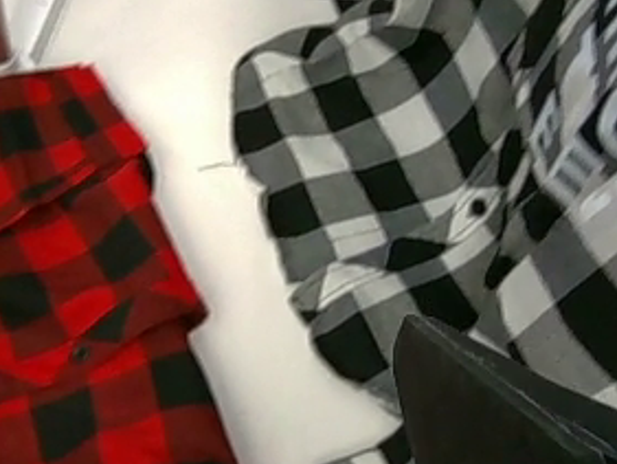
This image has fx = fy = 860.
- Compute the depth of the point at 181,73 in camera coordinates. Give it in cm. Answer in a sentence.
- From where the picture was taken, the point at 181,73 is about 69.1 cm away.
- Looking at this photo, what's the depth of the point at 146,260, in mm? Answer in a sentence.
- The distance between the lens and the point at 146,260 is 559 mm.
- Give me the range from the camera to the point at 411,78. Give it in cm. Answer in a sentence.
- The range from the camera to the point at 411,78 is 66.9 cm.
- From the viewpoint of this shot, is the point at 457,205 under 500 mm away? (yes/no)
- no
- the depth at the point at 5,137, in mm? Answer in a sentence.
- The distance from the camera to the point at 5,137 is 605 mm.
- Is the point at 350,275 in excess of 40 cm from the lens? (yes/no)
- yes
